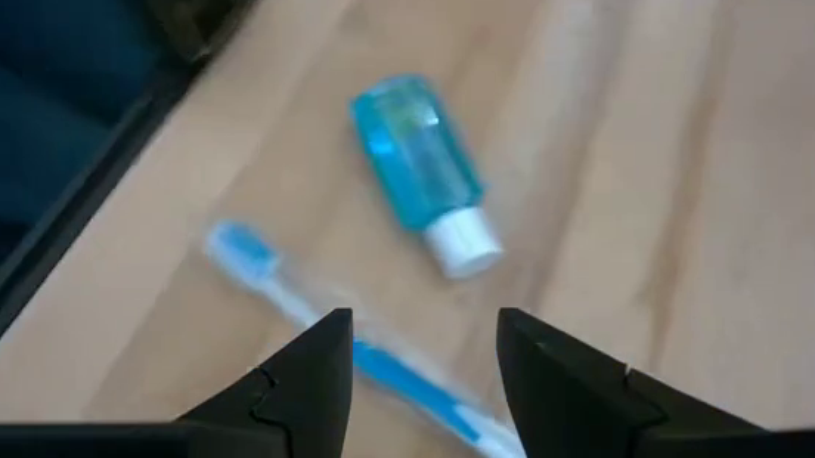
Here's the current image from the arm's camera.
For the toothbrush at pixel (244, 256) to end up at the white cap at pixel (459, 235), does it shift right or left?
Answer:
right
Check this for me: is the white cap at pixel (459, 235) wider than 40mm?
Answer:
No.
